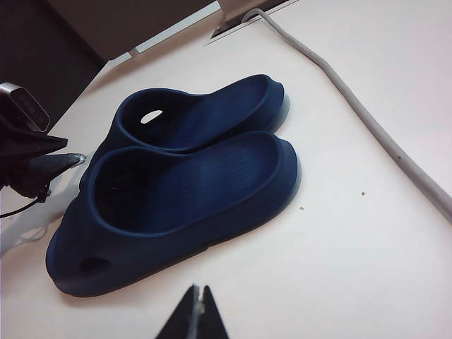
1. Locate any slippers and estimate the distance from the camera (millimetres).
(177, 183), 294 mm
